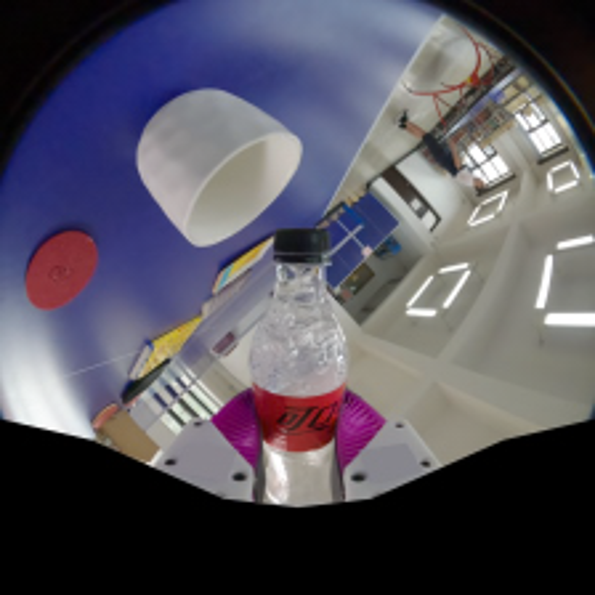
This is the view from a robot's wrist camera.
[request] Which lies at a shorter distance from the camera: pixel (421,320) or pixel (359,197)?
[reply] Pixel (421,320)
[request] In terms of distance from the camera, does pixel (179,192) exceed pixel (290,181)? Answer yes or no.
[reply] No
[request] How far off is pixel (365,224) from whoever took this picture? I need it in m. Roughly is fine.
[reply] 6.5 metres
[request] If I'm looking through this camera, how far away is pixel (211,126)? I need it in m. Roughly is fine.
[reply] 0.1 metres
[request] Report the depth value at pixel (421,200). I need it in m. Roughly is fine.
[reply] 7.0 metres
